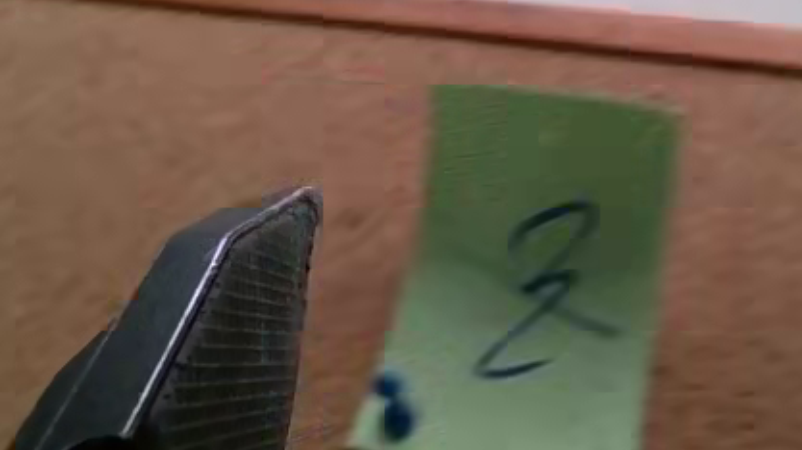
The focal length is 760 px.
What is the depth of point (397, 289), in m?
0.165
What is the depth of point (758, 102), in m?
0.200
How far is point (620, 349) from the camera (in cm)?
14.7
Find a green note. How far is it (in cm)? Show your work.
Location: (518, 345)
Opposite edges: (417, 260), (656, 317)
Apparent size = sqrt((656 - 417)^2 + (317 - 260)^2) = 246 px
Physical size: about 5.3 cm
Distance = focal length * physical size / apparent size = 760 * 5.3 / 246 = 16.4 cm
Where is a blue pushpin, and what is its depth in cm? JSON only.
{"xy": [399, 418], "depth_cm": 14.1}
